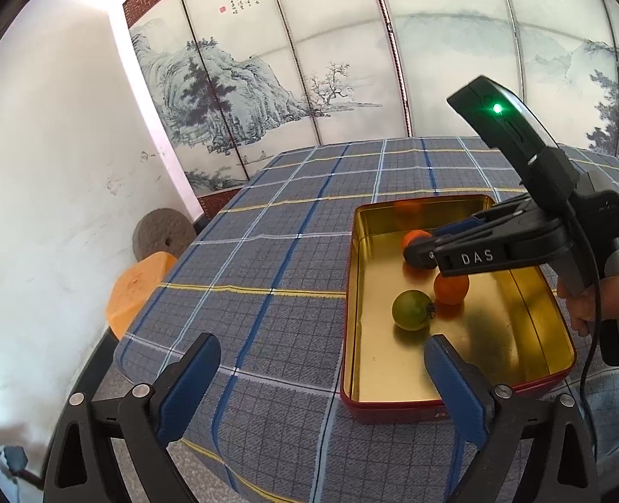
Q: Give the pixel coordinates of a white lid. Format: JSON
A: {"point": null}
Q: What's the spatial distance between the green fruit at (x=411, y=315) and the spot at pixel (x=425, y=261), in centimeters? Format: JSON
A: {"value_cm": 4.6}
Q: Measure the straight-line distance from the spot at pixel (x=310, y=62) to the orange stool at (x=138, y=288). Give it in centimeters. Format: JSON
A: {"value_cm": 115.1}
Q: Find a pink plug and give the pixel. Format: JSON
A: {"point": null}
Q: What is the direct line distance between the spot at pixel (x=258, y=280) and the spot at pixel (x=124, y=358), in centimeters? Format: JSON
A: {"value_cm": 24.0}
